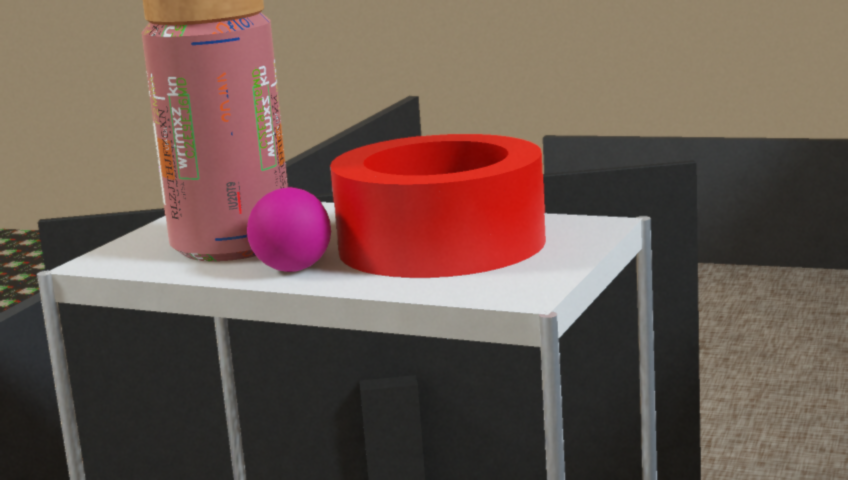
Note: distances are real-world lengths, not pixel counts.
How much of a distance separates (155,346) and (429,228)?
690mm

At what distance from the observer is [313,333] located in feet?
4.279

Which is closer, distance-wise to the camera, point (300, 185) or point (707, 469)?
point (707, 469)

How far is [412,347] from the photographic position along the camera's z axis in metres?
1.317

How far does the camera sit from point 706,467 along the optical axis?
5.604 ft

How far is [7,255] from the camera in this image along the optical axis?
6.251m

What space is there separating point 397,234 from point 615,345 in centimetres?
70.3

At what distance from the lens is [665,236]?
4.286 feet

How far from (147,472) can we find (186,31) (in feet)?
2.431

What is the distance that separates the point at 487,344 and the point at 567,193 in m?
0.167

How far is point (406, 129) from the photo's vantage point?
256.4cm

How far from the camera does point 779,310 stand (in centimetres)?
222.3

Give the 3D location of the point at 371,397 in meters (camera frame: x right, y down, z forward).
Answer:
(-0.050, 0.150, 1.299)

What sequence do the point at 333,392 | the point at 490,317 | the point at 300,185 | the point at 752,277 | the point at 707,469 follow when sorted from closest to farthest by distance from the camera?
the point at 490,317 → the point at 333,392 → the point at 707,469 → the point at 300,185 → the point at 752,277

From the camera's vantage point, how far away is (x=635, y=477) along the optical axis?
4.514 ft

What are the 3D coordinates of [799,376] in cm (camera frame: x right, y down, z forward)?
(54.1, 19.7, 196.0)

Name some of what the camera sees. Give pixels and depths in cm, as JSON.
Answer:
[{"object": "jar", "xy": [213, 120], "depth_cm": 69.6}]

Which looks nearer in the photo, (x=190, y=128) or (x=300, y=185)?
(x=190, y=128)
